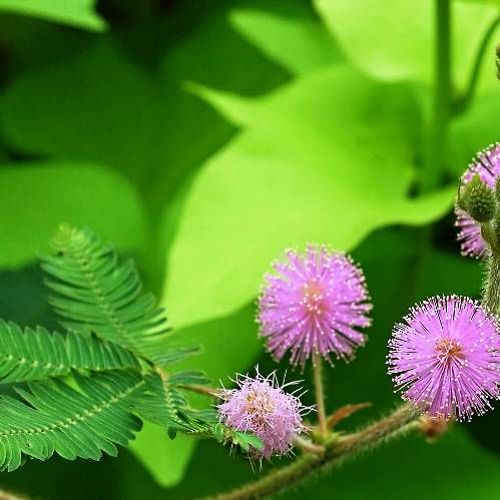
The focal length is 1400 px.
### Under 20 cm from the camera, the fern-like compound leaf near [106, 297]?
No.

